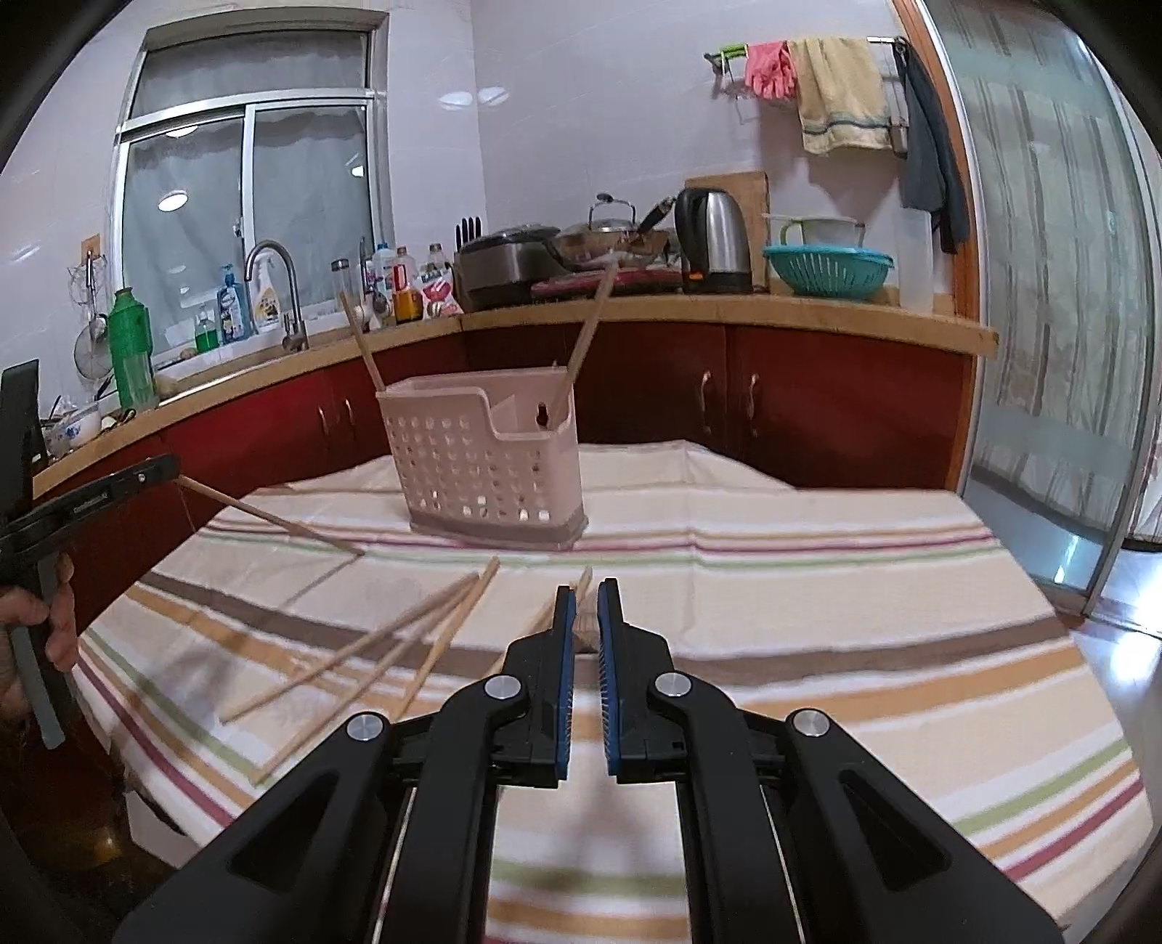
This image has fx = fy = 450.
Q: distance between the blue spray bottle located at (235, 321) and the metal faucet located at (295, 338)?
0.256 meters
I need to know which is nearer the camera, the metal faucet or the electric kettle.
the electric kettle
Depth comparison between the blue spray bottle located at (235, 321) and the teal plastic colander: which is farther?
the blue spray bottle
